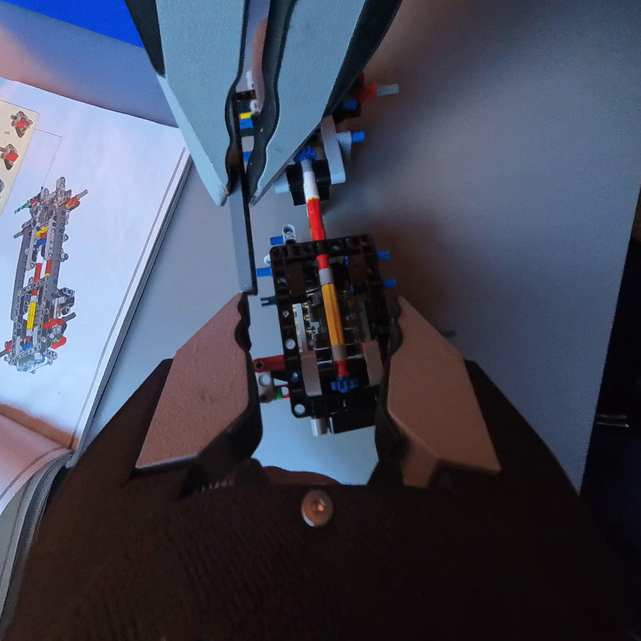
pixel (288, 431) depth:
18.7 centimeters
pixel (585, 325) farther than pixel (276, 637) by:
13.3 centimeters
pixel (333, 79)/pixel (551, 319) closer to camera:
pixel (333, 79)
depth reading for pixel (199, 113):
10.4 centimeters
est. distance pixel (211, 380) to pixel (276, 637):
5.8 centimeters
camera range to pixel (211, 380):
8.2 centimeters
